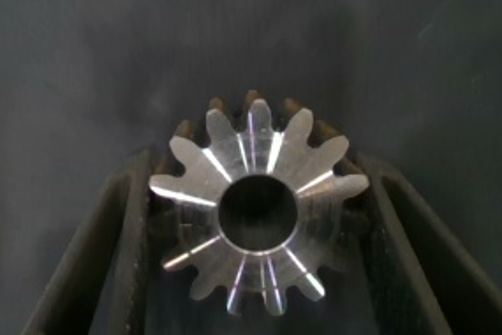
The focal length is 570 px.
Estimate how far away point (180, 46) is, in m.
0.130
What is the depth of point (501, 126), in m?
0.132
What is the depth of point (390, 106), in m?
0.131
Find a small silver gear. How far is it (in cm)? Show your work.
Pixel: (270, 233)
Endpoints: (182, 176), (335, 238)
Apparent size = sqrt((335 - 182)^2 + (238 - 176)^2) = 165 px
Physical size ≈ 3.2 cm
Depth = focal length * physical size / apparent size = 570 * 3.2 / 165 = 11.1 cm
